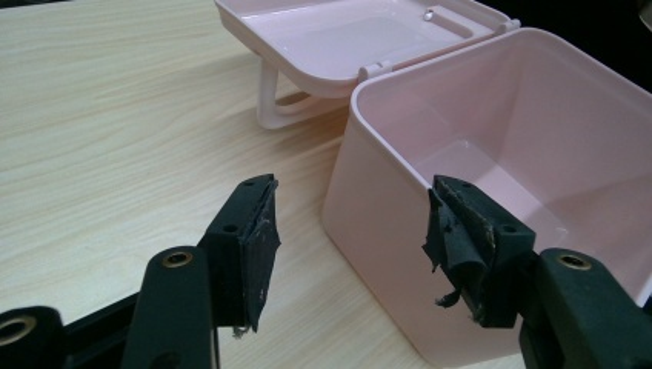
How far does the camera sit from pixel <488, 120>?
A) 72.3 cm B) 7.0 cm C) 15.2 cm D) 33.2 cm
D
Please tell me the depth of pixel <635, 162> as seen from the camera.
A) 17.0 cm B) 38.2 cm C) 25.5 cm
C
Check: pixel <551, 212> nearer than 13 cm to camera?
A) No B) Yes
A
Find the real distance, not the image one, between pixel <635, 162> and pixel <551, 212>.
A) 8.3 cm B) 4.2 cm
A
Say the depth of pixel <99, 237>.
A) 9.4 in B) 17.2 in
A
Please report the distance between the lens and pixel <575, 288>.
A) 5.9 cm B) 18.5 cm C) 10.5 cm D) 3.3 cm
A
